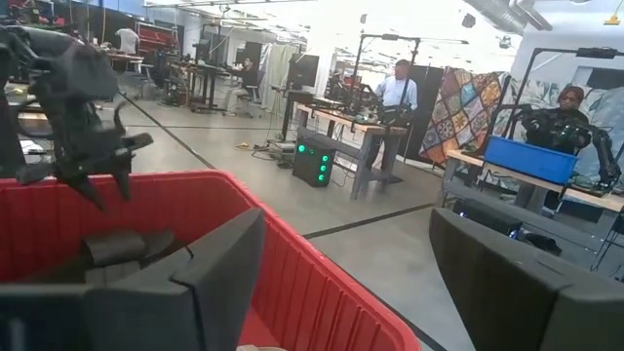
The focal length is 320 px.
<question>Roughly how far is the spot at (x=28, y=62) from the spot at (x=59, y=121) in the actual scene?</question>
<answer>9 cm</answer>
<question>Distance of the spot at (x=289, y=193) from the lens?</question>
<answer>339 cm</answer>
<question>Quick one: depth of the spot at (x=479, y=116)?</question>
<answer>487 cm</answer>
